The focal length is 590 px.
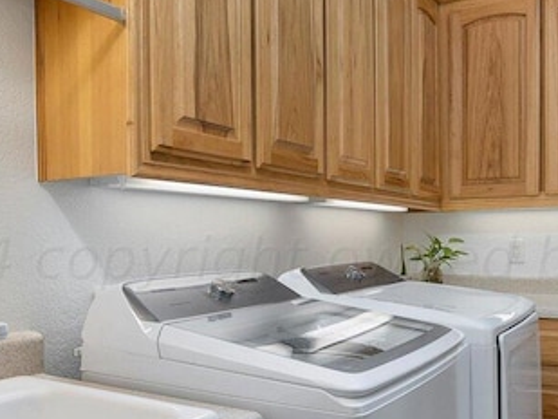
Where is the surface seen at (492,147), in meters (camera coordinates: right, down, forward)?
(1.08, -0.31, 3.04)

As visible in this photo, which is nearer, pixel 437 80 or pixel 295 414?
pixel 295 414

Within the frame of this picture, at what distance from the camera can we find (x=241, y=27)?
1.64m

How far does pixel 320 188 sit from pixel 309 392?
1021 mm

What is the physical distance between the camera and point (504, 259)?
3248 millimetres

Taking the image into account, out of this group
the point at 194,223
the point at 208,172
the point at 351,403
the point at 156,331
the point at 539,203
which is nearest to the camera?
the point at 351,403

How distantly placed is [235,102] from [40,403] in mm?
889

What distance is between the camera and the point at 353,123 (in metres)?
2.19

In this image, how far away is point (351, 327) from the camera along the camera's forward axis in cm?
152

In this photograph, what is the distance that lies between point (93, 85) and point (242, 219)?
0.86 metres

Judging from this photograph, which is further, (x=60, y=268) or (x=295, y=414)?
(x=60, y=268)

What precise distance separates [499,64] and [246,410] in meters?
2.52

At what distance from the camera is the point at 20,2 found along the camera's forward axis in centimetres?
147

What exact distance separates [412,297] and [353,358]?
3.17 ft

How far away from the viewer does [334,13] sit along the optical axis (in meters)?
2.09

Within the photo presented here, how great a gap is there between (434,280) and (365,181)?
43.8 inches

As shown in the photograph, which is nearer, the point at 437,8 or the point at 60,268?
the point at 60,268

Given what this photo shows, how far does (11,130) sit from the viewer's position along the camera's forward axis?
1.42 meters

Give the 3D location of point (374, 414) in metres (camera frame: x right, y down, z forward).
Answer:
(0.18, 0.38, 1.05)

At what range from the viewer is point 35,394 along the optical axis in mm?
1166

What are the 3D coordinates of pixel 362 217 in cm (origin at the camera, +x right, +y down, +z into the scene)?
(42, 5, 298)

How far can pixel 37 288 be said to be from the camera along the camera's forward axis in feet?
4.72

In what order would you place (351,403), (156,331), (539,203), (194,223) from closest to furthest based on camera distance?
(351,403)
(156,331)
(194,223)
(539,203)
